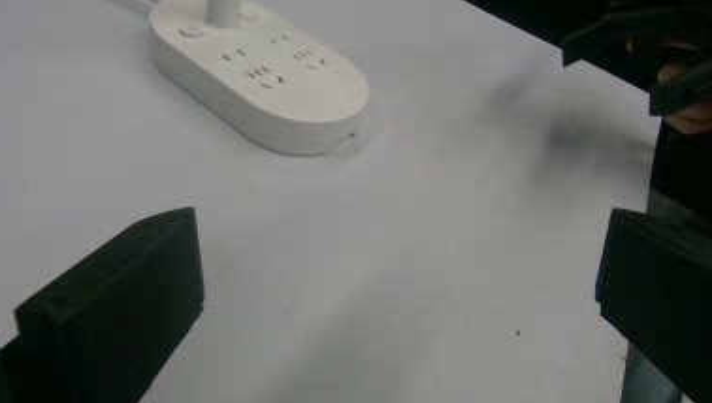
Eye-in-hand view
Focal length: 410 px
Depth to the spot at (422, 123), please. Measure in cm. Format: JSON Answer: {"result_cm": 33.5}
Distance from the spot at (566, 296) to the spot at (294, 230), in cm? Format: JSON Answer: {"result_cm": 17.3}
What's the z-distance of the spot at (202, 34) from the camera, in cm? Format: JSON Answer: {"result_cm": 28.6}
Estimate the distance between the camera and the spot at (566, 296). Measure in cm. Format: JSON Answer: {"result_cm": 25.3}
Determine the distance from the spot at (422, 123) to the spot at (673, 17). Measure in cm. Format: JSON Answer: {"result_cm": 19.5}
